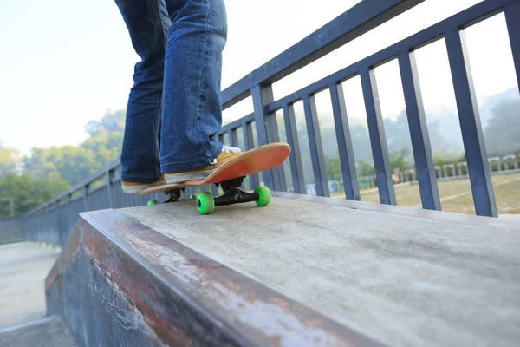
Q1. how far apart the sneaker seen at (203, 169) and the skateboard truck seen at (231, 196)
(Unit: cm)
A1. About 15.8 cm.

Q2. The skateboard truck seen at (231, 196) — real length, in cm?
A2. About 22.0 cm.

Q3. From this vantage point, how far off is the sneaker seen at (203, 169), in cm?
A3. About 99.8 cm.

